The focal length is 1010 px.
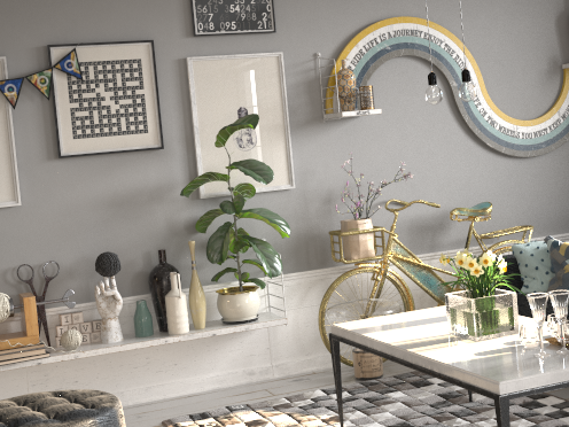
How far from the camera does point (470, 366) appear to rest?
12.0ft

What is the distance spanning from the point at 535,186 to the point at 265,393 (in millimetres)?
2303

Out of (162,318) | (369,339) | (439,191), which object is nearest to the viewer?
(369,339)

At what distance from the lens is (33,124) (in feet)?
17.9

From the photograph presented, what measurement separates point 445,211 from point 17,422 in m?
3.15

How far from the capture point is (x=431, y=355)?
3889 mm

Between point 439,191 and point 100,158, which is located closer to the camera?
point 100,158

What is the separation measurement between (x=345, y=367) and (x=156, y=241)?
136 cm

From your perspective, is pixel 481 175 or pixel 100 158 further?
pixel 481 175

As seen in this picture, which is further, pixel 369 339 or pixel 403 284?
pixel 403 284

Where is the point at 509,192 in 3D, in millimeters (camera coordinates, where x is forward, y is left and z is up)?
(6528, -1462, 138)

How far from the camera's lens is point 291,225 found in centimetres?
601

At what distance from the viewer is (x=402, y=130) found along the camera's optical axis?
20.5 feet

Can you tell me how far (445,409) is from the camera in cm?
489

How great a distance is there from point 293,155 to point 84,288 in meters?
1.42

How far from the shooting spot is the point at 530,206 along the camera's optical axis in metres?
6.59

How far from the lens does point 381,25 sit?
20.1 feet

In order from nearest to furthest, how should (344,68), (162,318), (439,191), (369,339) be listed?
1. (369,339)
2. (162,318)
3. (344,68)
4. (439,191)

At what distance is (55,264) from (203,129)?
3.63 feet

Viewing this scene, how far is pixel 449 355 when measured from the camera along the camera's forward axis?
3860 mm

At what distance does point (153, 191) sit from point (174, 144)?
292mm

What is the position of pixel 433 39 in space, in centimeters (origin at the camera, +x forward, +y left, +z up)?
(625, -92, 108)

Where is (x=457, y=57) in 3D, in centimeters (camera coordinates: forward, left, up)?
(632, -109, 98)
